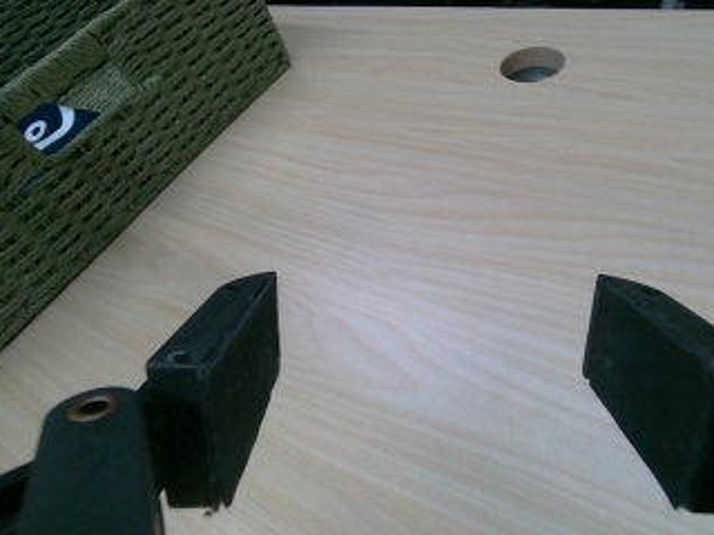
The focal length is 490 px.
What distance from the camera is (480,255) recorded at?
0.916 ft

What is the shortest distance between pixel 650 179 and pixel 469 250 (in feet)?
0.38

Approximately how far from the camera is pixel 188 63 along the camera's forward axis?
39.8 cm

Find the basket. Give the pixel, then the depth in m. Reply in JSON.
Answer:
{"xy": [81, 146], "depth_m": 0.352}

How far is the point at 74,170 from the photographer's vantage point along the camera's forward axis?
1.159 ft

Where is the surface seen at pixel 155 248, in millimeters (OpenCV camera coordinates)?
(-149, -14, 369)

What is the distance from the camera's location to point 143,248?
0.37 m

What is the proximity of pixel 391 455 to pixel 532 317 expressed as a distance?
99 mm

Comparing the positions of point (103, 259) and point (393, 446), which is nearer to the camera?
point (393, 446)

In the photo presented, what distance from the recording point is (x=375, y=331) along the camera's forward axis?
270 millimetres

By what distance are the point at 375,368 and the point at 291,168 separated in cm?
19.1

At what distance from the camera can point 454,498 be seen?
0.21m

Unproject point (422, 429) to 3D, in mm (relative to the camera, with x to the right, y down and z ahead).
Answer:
(32, 77, 230)

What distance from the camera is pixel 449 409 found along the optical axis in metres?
0.23

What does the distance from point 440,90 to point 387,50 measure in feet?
0.31

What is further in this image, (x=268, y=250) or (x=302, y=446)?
(x=268, y=250)

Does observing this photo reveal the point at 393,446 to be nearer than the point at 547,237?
Yes

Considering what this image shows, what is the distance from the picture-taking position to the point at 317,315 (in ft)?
0.95
